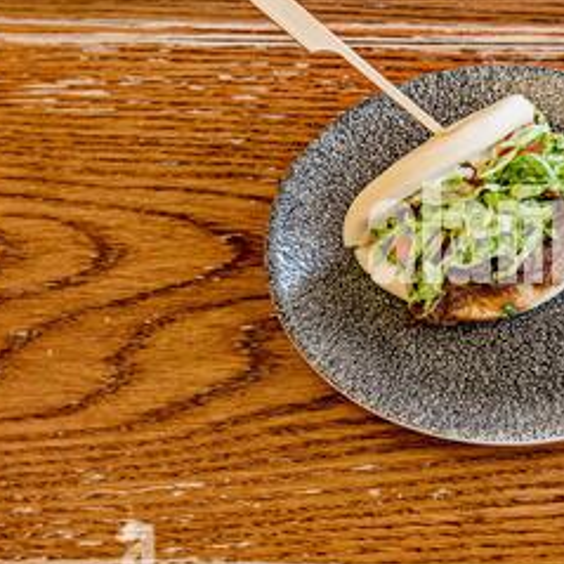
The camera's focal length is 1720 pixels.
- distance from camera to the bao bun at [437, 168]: 79.7 cm
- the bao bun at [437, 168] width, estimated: 9.3 cm
